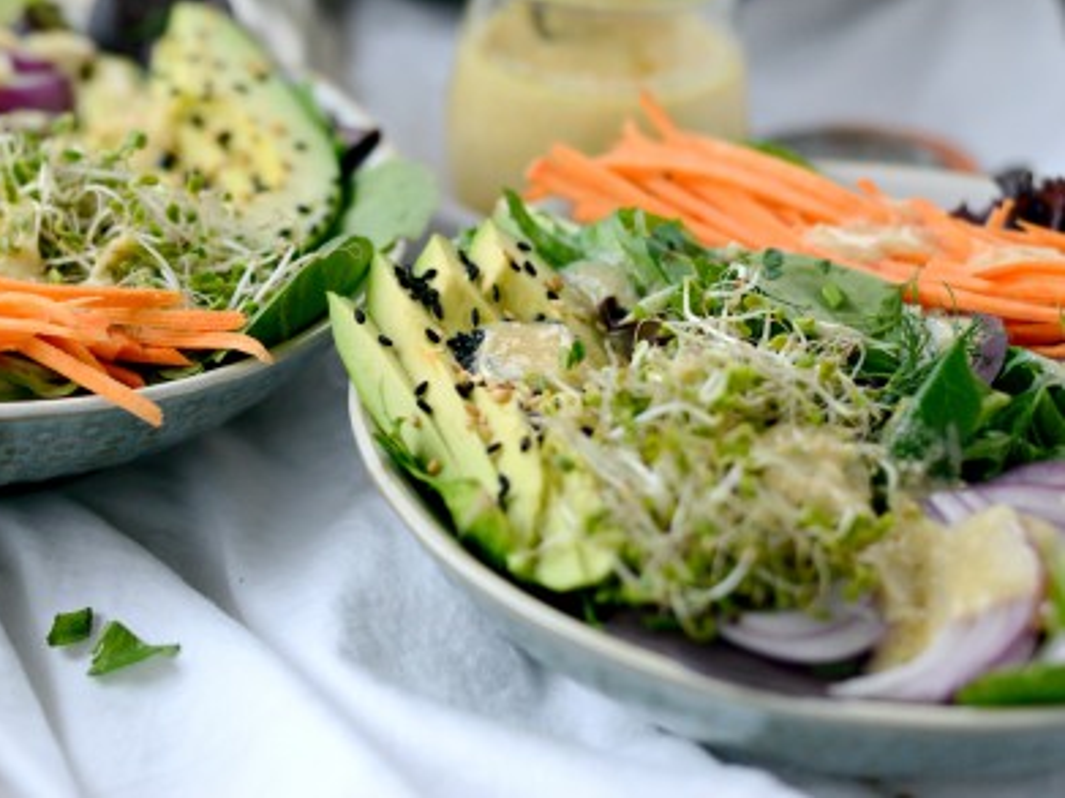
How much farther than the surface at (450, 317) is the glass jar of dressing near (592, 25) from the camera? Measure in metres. 0.149
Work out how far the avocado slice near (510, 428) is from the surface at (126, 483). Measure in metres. 0.128
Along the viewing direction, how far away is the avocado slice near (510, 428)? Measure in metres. 0.515
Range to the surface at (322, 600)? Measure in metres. 0.570
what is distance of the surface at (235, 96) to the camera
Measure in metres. 0.667
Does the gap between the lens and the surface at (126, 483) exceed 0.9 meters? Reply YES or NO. NO.
